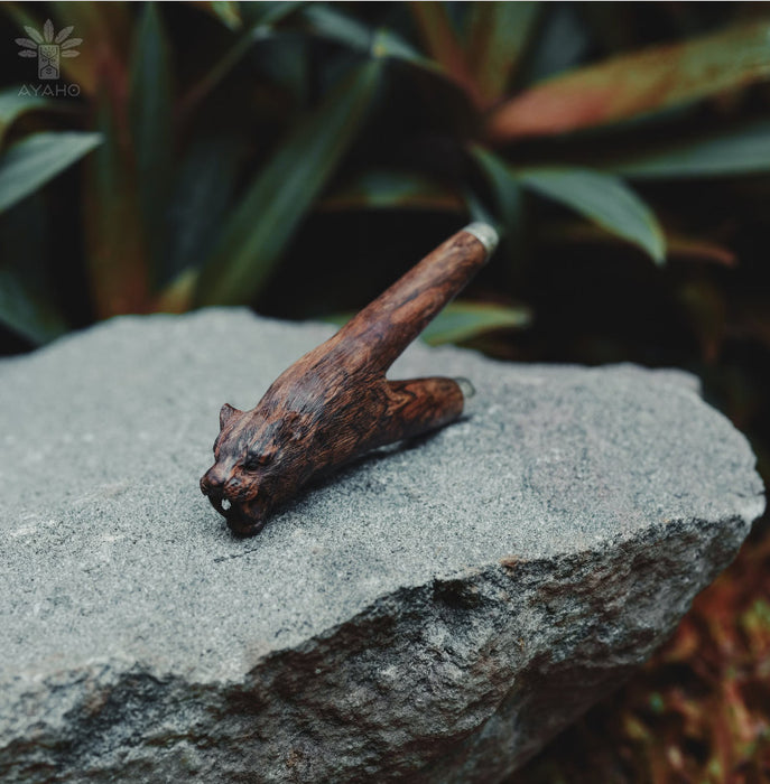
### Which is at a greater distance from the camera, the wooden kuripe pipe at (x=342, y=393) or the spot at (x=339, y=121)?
The spot at (x=339, y=121)

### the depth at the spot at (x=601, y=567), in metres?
0.301 metres

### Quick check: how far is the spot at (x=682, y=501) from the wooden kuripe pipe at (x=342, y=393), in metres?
0.090 metres

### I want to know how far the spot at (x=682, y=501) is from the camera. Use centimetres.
31.4 centimetres

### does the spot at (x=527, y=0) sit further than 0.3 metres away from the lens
Yes

